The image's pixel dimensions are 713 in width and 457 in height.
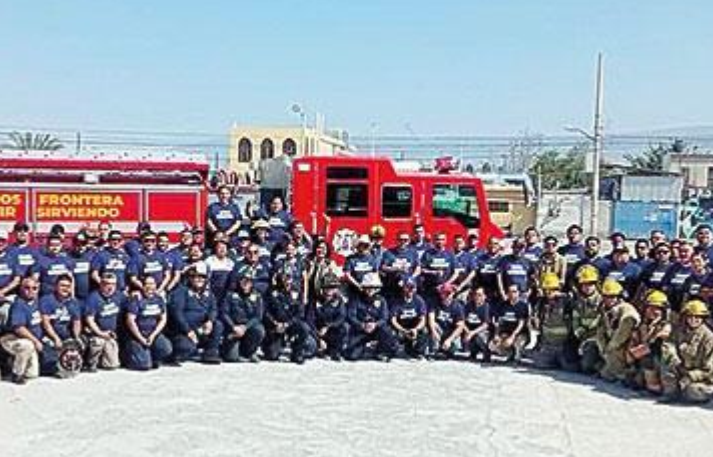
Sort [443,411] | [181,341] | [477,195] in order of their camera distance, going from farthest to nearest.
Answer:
[477,195], [181,341], [443,411]

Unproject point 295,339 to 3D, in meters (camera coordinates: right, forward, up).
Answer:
(-0.77, 13.36, -1.40)

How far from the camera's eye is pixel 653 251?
41.5 feet

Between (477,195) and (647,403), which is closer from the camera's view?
(647,403)

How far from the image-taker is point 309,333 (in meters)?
13.4

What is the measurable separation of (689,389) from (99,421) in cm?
610

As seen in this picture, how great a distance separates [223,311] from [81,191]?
139 inches

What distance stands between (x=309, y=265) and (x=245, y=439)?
4530 mm

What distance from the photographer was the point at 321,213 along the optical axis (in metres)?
19.1

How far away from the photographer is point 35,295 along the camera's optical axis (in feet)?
38.6

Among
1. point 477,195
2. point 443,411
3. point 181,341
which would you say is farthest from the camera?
point 477,195

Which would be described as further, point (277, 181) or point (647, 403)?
point (277, 181)

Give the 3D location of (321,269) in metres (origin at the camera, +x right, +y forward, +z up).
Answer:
(-0.44, 13.47, -0.52)

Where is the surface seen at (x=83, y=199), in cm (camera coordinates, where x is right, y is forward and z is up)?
(-392, 1517, 42)

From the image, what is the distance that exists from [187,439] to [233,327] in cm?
390

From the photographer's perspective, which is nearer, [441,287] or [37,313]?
[37,313]

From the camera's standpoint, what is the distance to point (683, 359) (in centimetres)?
1147

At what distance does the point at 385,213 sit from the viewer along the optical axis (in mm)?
19108

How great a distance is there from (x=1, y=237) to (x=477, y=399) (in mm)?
6814

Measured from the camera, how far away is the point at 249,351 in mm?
13280

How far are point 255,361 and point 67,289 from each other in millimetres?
2576

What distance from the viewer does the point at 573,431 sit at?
10014 millimetres

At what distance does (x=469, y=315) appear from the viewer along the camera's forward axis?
1382 centimetres
